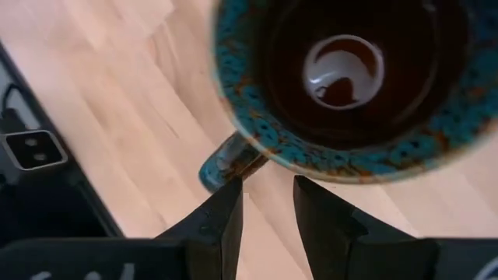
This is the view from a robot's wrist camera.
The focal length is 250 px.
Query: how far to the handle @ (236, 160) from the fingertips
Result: ~0.019 m
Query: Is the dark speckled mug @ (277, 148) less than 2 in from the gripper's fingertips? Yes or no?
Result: yes
